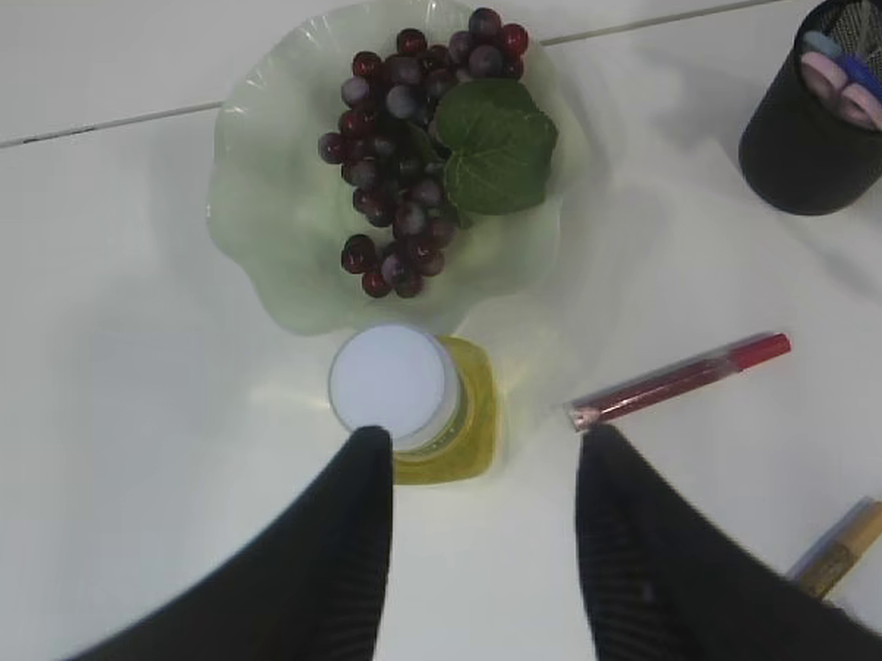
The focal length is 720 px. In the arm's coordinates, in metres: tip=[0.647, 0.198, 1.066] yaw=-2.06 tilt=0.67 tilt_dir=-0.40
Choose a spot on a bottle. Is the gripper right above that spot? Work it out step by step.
Bottle: pixel (397, 383)
Where the gripper would land: (510, 496)
Offset right in the picture ≈ -0.031 m
Offset up in the picture ≈ 0.031 m
Picture right, in the arm's axes = (cos(yaw), sin(yaw)) = (cos(-2.06), sin(-2.06)) = (-0.470, -0.883)
Picture up, in the arm's axes = (-sin(yaw), cos(yaw)) = (0.883, -0.470)
Move = offset right × picture right + offset up × picture up = -0.031 × (-0.470, -0.883) + 0.031 × (0.883, -0.470) = (0.042, 0.013) m
Target = tip + move = (0.647, 0.198) + (0.042, 0.013) = (0.689, 0.211) m
Distance to move = √(0.042² + 0.013²) = 0.044 m
Lined up (within 0.02 m)? 0.044 ≥ 0.02, so no
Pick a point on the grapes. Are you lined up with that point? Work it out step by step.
Grapes: pixel (403, 178)
Where the gripper would land: (510, 496)
Offset right in the picture ≈ -0.060 m
Offset up in the picture ≈ 0.179 m
Picture right, in the arm's axes = (cos(yaw), sin(yaw)) = (cos(-2.06), sin(-2.06)) = (-0.470, -0.883)
Picture up, in the arm's axes = (-sin(yaw), cos(yaw)) = (0.883, -0.470)
Move = offset right × picture right + offset up × picture up = -0.060 × (-0.470, -0.883) + 0.179 × (0.883, -0.470) = (0.186, -0.031) m
Target = tip + move = (0.647, 0.198) + (0.186, -0.031) = (0.833, 0.167) m
Distance to move = √(0.186² + (-0.031)²) = 0.189 m
Lined up (within 0.02 m)? 0.189 ≥ 0.02, so no
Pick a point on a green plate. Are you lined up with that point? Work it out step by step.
Green plate: pixel (265, 238)
Where the gripper would land: (510, 496)
Offset right in the picture ≈ -0.142 m
Offset up in the picture ≈ 0.146 m
Picture right, in the arm's axes = (cos(yaw), sin(yaw)) = (cos(-2.06), sin(-2.06)) = (-0.470, -0.883)
Picture up, in the arm's axes = (-sin(yaw), cos(yaw)) = (0.883, -0.470)
Move = offset right × picture right + offset up × picture up = -0.142 × (-0.470, -0.883) + 0.146 × (0.883, -0.470) = (0.196, 0.057) m
Target = tip + move = (0.647, 0.198) + (0.196, 0.057) = (0.843, 0.255) m
Distance to move = √(0.196² + 0.057²) = 0.204 m
Lined up (within 0.02 m)? 0.204 ≥ 0.02, so no
